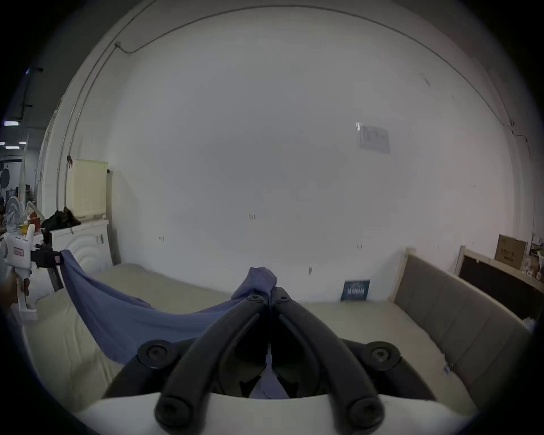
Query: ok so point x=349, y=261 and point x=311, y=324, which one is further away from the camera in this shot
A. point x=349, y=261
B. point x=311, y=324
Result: A.
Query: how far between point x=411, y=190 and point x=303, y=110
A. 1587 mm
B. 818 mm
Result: B.
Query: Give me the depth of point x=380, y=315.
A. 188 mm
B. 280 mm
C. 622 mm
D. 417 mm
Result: C.
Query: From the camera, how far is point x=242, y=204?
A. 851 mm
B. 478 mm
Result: A.
